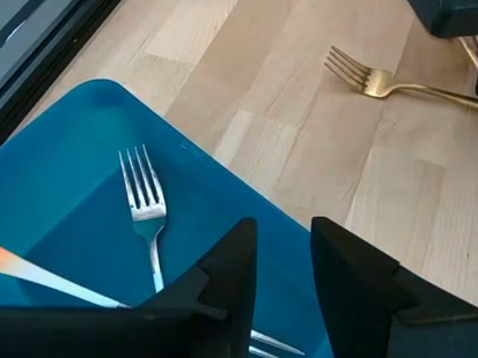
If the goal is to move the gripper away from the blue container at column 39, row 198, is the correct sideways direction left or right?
Right.
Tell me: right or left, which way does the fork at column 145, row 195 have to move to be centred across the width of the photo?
Right.
